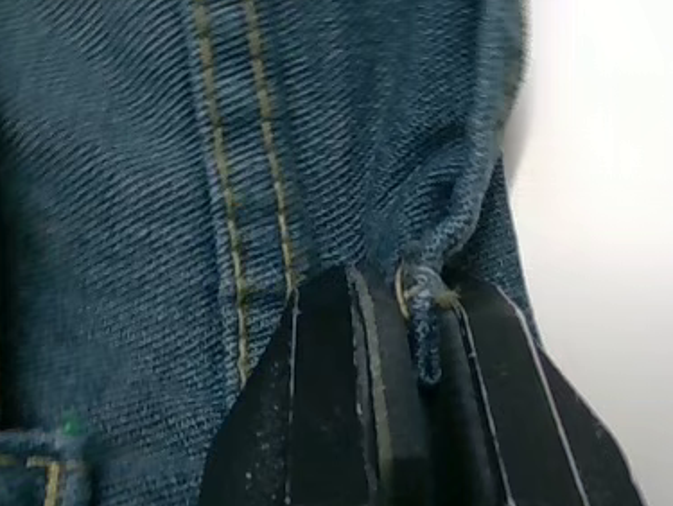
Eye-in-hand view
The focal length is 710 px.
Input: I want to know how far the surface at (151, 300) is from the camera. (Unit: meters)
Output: 0.099 meters
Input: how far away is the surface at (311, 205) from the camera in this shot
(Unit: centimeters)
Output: 10.1 centimeters
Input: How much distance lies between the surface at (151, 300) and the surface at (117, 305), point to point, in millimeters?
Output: 5 millimeters
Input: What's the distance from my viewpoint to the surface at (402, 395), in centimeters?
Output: 6.6 centimeters
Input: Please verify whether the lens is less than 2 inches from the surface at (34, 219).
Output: nope
